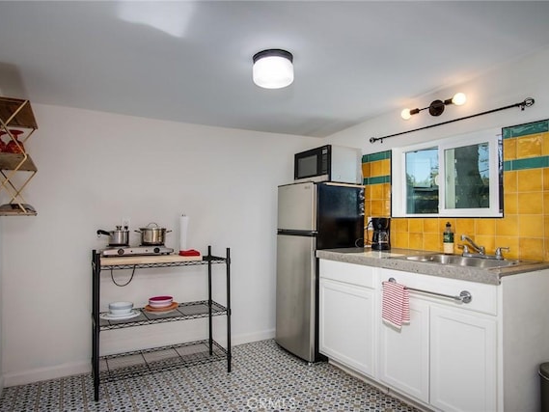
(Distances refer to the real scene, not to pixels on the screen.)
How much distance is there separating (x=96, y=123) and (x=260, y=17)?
2052 mm

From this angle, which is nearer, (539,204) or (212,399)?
(539,204)

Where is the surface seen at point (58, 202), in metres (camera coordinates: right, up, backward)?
(-1.73, 0.03, -3.06)

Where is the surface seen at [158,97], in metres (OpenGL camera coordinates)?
(-0.88, 0.82, -2.87)

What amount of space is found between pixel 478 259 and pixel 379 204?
1.08 metres

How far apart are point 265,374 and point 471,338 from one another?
5.38 ft

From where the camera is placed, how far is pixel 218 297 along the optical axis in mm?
3664

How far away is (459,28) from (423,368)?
1.89 metres

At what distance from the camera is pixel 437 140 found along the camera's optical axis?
2.89 m

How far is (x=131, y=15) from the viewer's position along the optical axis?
1.74 meters

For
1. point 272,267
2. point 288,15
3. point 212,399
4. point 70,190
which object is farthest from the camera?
point 272,267

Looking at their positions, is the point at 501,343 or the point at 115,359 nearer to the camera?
the point at 501,343

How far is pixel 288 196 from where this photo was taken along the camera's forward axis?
350 cm

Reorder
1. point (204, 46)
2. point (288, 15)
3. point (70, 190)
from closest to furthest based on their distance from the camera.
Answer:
point (288, 15)
point (204, 46)
point (70, 190)

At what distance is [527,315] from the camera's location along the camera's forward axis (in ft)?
6.27

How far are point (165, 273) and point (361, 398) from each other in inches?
76.3

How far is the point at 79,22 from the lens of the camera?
5.93 feet

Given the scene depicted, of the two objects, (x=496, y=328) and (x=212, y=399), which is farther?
(x=212, y=399)

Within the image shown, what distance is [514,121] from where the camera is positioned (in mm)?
2330

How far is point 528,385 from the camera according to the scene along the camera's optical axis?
192 centimetres

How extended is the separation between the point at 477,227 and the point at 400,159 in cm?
96

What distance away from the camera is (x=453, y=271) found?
2.03m

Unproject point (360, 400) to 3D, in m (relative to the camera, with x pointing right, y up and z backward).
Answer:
(0.58, -1.30, -2.48)
